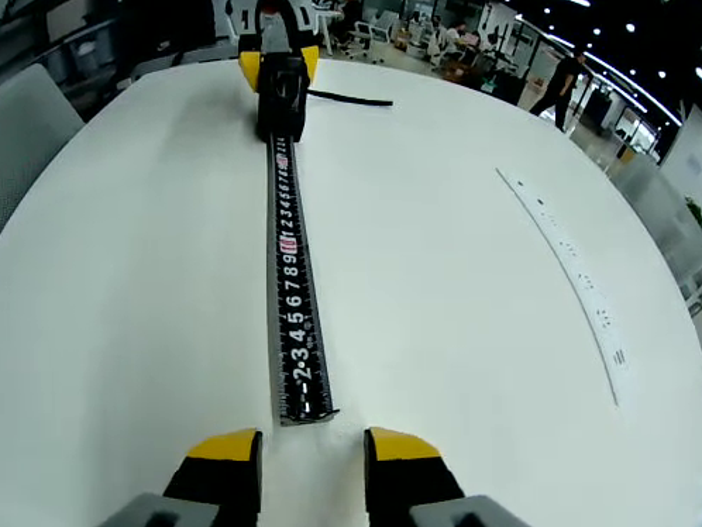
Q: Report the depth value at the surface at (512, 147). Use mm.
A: 418 millimeters from the camera.
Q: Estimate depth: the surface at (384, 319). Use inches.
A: Roughly 6.7 inches from the viewpoint.
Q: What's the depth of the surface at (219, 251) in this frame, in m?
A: The surface at (219, 251) sits about 0.177 meters away.
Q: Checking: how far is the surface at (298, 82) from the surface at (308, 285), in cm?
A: Roughly 19.4 centimeters in a straight line.
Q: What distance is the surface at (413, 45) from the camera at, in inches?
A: Approximately 168.3 inches.
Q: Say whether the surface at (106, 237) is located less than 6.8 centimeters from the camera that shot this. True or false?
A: False
